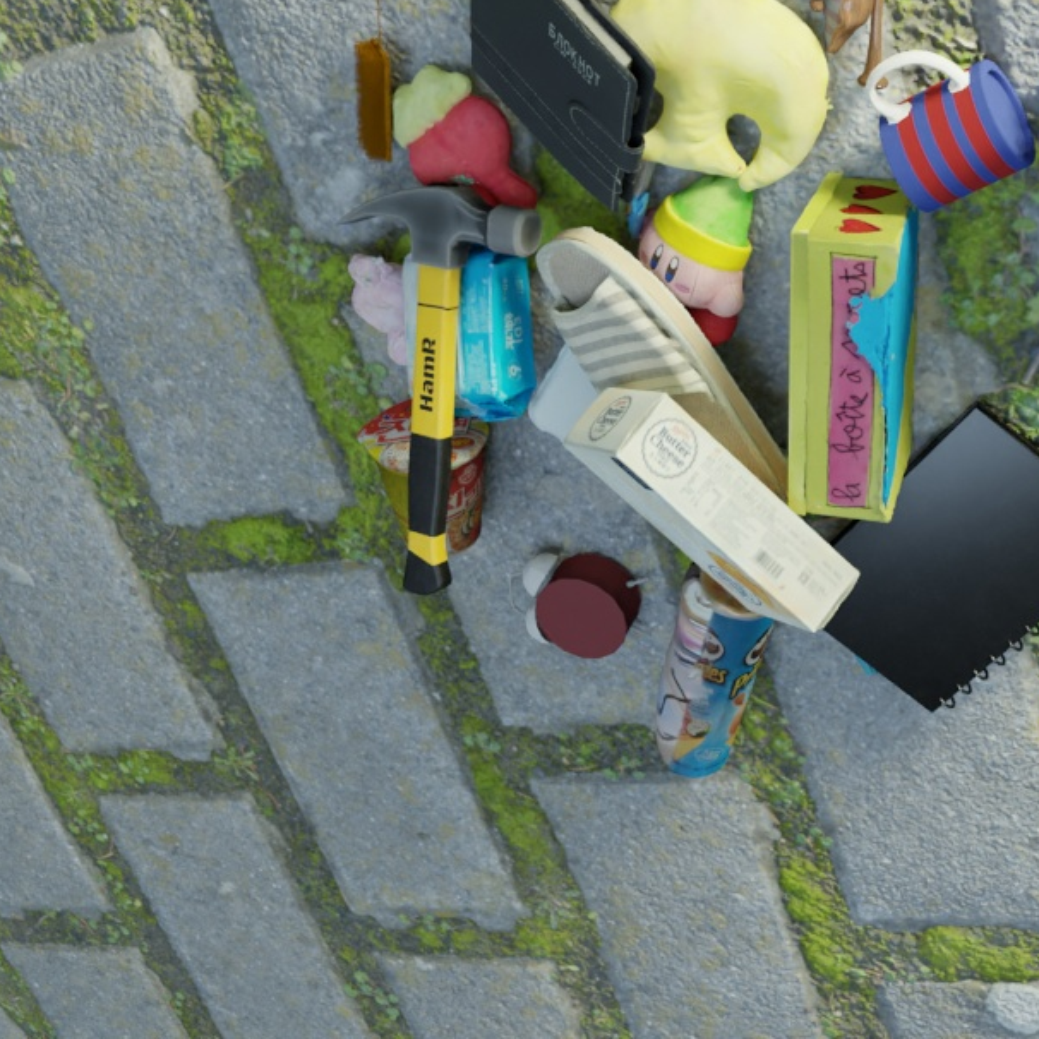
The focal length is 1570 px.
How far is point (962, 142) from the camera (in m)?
0.98
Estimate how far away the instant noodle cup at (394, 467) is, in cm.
131.6
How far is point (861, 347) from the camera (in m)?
1.07
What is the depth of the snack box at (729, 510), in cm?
112.7
